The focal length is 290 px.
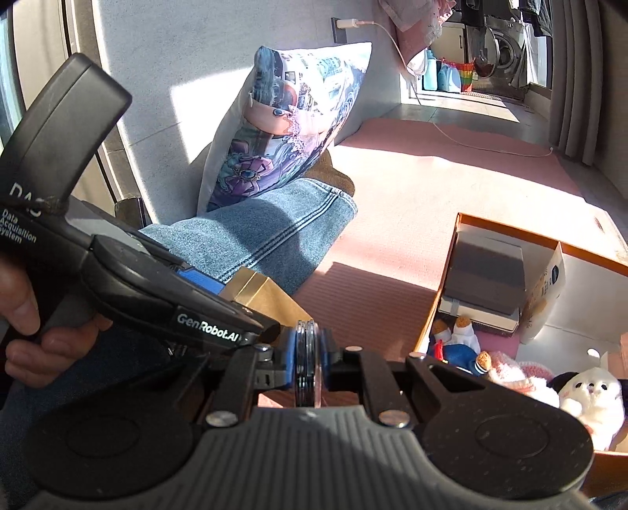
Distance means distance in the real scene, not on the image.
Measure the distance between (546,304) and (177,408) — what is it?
1.031ft

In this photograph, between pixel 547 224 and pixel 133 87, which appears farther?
pixel 547 224

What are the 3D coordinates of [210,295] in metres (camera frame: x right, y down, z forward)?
(-0.049, 0.016, 0.141)

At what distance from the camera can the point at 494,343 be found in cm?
25.0

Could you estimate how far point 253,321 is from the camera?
0.151 meters

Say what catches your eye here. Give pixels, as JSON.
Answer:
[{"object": "round compact mirror", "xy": [308, 363]}, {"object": "white charging cable", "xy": [472, 147]}]

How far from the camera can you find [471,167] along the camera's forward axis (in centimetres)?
64.3

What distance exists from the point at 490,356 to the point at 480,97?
2440mm

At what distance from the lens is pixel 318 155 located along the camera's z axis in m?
0.484

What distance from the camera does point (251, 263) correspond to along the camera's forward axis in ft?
0.995

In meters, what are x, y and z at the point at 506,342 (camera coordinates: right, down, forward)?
(0.207, 0.082, 0.249)

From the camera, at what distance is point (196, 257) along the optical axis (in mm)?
261

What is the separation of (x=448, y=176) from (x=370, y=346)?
49.4 centimetres

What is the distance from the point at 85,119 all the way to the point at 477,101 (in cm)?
230.2

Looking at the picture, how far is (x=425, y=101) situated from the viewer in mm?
1532

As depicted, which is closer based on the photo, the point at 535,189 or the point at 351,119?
the point at 535,189

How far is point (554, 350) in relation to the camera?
0.243 metres

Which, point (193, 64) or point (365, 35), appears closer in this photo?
point (193, 64)
